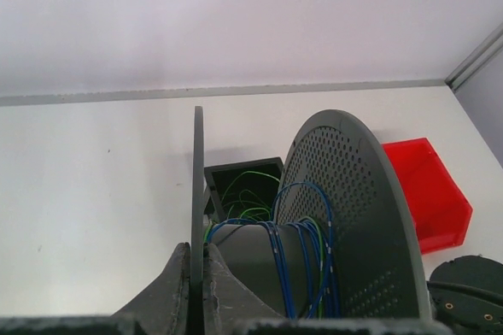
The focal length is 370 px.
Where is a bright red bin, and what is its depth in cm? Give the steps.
Location: (440, 207)
Edges: (414, 139), (452, 246)
Span in the image = sqrt((452 - 414)**2 + (246 - 139)**2) = 114 px
Physical span ~ 18.3 cm
Depth = focal length * physical span / span in the image = 370 * 18.3 / 114 = 59.4 cm
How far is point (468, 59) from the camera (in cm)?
79.5
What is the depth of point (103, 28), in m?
0.538
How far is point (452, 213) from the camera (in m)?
0.586
